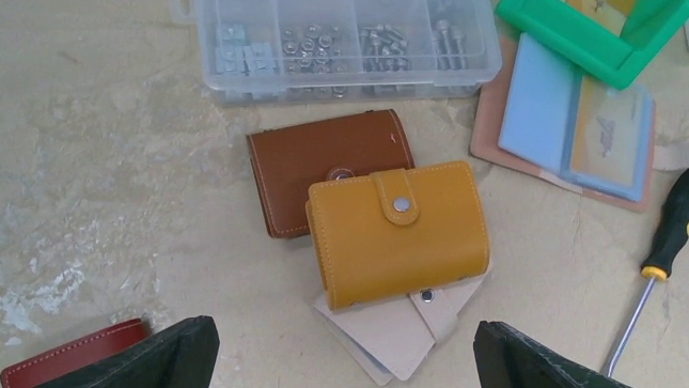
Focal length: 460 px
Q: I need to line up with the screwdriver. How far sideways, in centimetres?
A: The lateral move that lines the hand up with the screwdriver is 25.7 centimeters to the right.
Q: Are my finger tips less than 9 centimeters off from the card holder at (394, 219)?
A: No.
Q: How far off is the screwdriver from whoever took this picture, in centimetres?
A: Seen from the camera, the screwdriver lies at a depth of 35.5 centimeters.
